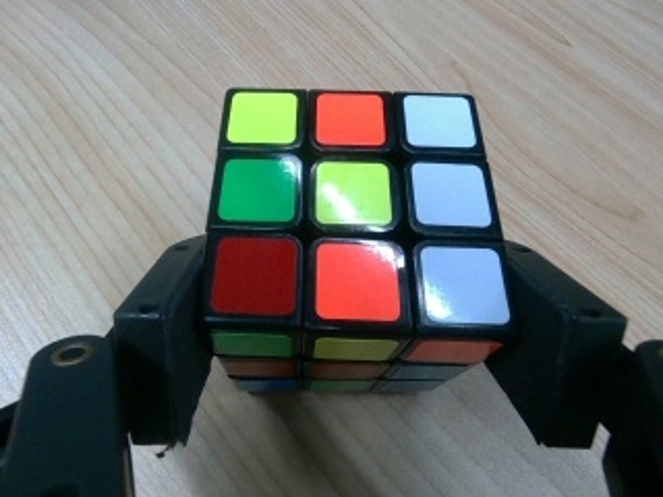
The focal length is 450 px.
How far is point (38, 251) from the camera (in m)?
0.143
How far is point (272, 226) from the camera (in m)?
0.074
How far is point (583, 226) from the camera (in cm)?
16.4
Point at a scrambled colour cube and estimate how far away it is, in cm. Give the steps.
Position in the image: (357, 195)
Opposite edges: (208, 241), (502, 241)
Apparent size = 502 - 208 = 294 px
Physical size ~ 4.8 cm
Depth = focal length * physical size / apparent size = 450 * 4.8 / 294 = 7.3 cm
